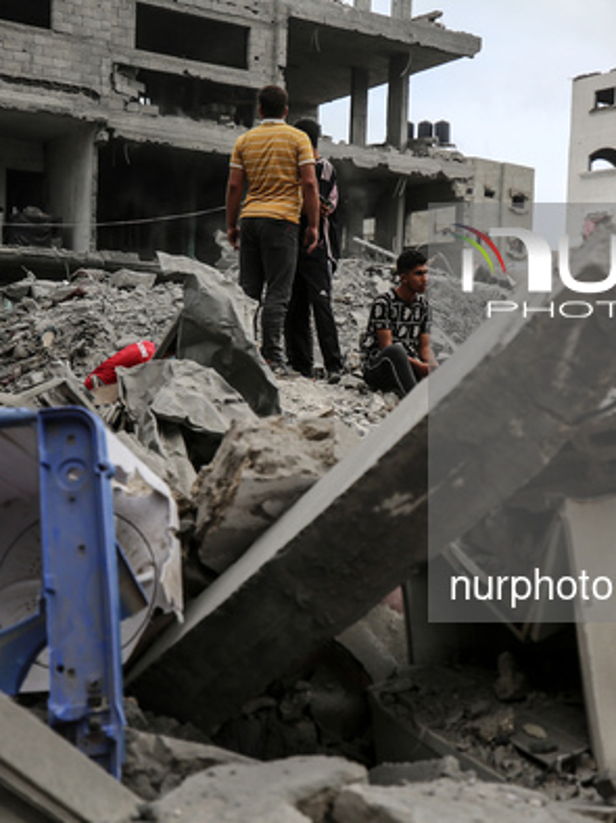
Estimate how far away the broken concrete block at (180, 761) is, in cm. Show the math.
Edge pixels: (128, 735), (254, 760)
True span ≈ 28.1 cm
Apparent span = sqrt((254 - 128)^2 + (760 - 735)^2) = 128 px
Focal length ≈ 1100 px
Distance from the camera = focal length * true span / apparent span = 1100 * 28.1 / 128 = 241.5 cm
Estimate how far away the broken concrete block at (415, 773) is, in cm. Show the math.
Edge pixels: (370, 782), (473, 772)
True span ≈ 23.9 cm
Apparent span = sqrt((473 - 370)^2 + (782 - 772)^2) = 103 px
Distance from the camera = focal length * true span / apparent span = 1100 * 23.9 / 103 = 255.2 cm
